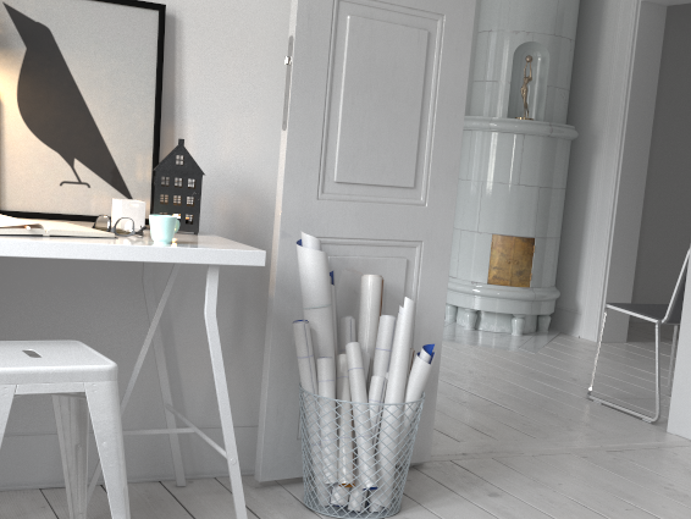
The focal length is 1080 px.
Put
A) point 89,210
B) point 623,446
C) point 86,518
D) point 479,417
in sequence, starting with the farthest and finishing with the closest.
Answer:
point 479,417 > point 623,446 > point 89,210 > point 86,518

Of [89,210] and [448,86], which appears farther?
[448,86]

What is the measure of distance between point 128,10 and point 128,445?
125 centimetres

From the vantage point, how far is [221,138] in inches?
128

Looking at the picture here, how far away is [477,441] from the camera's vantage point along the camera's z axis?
13.3 feet

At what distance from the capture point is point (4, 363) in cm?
229

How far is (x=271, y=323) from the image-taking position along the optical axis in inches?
127

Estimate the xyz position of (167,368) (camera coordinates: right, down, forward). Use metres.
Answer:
(-0.53, 0.33, 3.27)

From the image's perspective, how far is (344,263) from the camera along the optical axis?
3.34 m

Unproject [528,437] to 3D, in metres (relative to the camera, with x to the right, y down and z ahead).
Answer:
(0.71, 0.70, 4.18)

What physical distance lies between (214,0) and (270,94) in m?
0.31

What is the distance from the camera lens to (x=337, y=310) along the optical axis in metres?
3.35

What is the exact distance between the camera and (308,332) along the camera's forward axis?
309 centimetres

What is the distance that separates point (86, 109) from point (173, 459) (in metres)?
1.04

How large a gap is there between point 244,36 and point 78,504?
1423mm

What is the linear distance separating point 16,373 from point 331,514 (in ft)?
3.78

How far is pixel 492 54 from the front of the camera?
6.73 meters

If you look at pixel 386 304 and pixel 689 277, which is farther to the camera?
pixel 689 277

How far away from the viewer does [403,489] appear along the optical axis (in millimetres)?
3168

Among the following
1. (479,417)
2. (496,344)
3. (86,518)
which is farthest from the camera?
(496,344)

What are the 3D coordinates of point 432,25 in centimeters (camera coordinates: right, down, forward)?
(28, -74, 343)

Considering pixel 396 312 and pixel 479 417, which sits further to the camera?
pixel 479 417

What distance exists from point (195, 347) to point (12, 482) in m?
0.64
